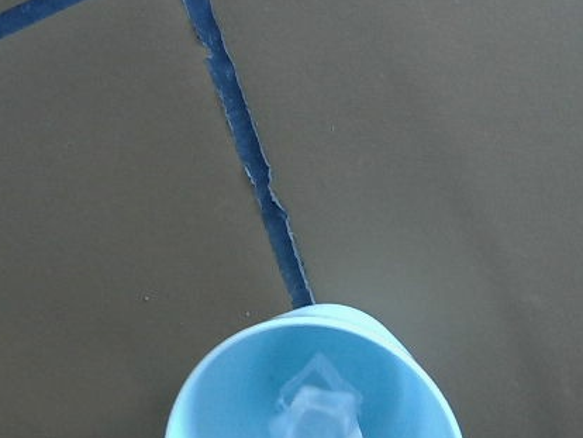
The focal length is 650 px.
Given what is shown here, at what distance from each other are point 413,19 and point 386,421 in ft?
0.477

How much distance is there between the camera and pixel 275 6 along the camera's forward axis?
245 mm

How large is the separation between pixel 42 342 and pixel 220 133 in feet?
0.371

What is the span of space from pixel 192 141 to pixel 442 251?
10.3 cm

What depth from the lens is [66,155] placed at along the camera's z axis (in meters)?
0.258

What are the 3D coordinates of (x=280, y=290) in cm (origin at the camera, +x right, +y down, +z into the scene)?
(-0.4, 2.7, 25.0)

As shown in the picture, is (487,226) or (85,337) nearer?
(487,226)

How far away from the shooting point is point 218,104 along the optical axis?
0.250 meters

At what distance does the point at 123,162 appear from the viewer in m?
0.255

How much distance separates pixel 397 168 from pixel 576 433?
11.3 centimetres

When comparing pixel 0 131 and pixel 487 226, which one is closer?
pixel 487 226

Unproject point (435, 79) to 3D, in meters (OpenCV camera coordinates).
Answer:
(0.052, -0.051, 0.239)

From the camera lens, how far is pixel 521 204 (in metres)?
0.238

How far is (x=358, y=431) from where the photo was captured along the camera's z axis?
0.239m

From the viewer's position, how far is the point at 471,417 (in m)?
0.244

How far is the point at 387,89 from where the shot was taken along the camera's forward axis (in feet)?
0.793

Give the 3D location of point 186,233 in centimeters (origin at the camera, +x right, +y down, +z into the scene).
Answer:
(-4.1, 0.6, 25.4)

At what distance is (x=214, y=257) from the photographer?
25.3 centimetres

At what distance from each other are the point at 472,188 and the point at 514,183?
15 millimetres

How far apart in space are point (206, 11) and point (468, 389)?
172mm
